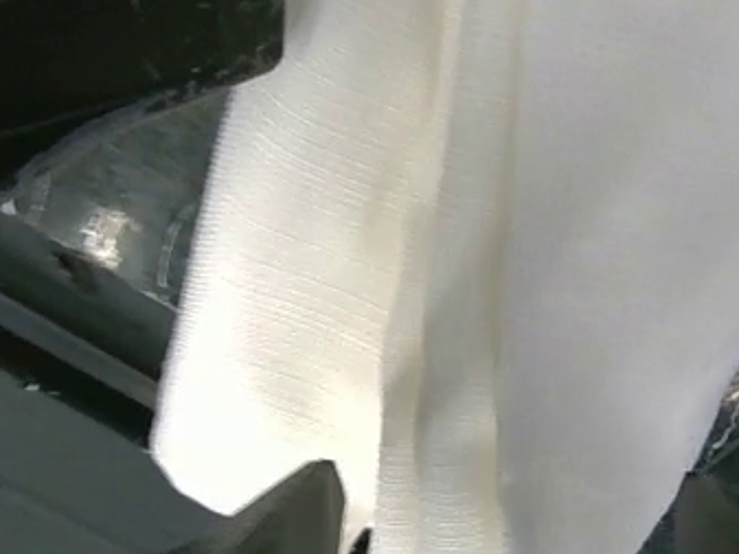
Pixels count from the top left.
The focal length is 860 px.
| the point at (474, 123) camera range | 12.7cm |
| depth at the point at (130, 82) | 11.6cm |
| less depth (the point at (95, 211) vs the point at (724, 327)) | the point at (724, 327) |
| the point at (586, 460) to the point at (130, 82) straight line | 8.9cm |
